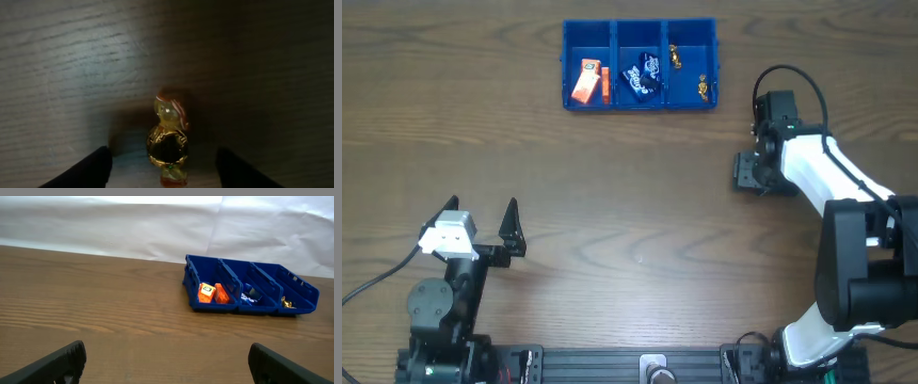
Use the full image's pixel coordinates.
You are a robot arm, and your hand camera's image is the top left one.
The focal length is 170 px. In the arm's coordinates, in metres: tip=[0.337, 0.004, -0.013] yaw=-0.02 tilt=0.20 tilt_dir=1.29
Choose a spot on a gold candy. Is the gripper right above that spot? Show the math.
Gold candy: at (167, 136)
Where the gripper would land: (166, 148)
Error right in the image ≈ -0.001 m
Error up in the image ≈ 0.016 m
Image right, in the arm's axes = (cos(yaw), sin(yaw)) = (cos(-0.02), sin(-0.02)) = (1.000, -0.020)
Image up, in the arm's axes = (-sin(yaw), cos(yaw)) = (0.020, 1.000)
Move = error right · image right + error up · image up = -0.001 · (1.000, -0.020) + 0.016 · (0.020, 1.000) = (-0.001, 0.016) m
New position = tip + move = (0.337, 0.004) + (-0.001, 0.016) = (0.336, 0.020) m
Distance to move = √((-0.001)² + 0.016²) = 0.016 m
Lined up (within 0.02 m)? 0.016 < 0.02, so yes
